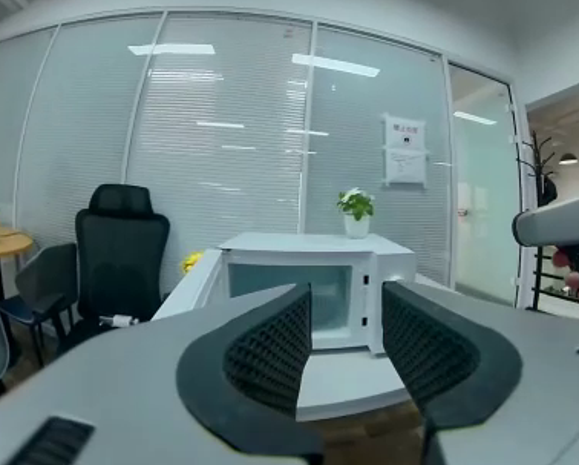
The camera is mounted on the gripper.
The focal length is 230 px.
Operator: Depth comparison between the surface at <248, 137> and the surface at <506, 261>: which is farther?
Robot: the surface at <506, 261>
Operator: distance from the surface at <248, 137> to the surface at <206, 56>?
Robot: approximately 0.68 metres
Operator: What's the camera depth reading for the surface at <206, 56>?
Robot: approximately 1.30 metres
